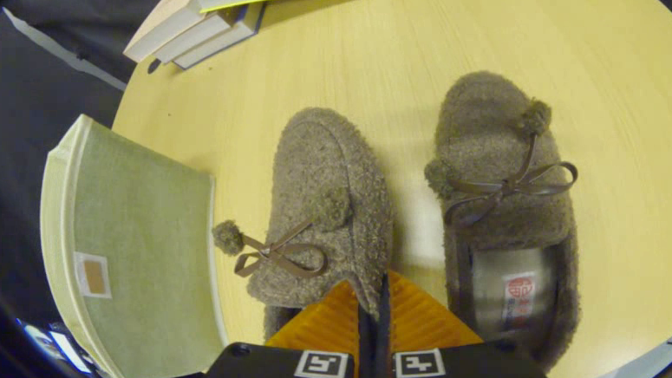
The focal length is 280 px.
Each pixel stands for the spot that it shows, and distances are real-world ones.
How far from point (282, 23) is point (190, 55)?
0.558ft

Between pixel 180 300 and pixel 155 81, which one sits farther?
pixel 155 81

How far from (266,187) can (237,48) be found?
281mm

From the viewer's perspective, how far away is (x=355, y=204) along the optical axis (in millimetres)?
144

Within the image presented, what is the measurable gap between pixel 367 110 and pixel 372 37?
0.115m

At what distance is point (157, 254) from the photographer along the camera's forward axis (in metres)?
0.216

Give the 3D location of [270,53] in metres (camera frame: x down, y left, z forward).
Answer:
(-0.209, 0.095, 0.341)

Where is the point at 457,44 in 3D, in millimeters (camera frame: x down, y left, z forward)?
(-169, -120, 235)

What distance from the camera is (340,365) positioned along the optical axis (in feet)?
0.221

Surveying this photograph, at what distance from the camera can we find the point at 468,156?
14.8cm

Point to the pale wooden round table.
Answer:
[631, 107]

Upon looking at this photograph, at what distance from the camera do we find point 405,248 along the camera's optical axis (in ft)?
0.701

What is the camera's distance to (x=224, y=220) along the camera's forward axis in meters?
0.297

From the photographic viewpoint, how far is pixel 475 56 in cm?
22.4

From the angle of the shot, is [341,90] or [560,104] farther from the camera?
[341,90]

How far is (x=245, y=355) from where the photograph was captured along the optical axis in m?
0.071

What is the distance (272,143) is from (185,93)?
25.2 cm

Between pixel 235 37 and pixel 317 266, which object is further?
pixel 235 37
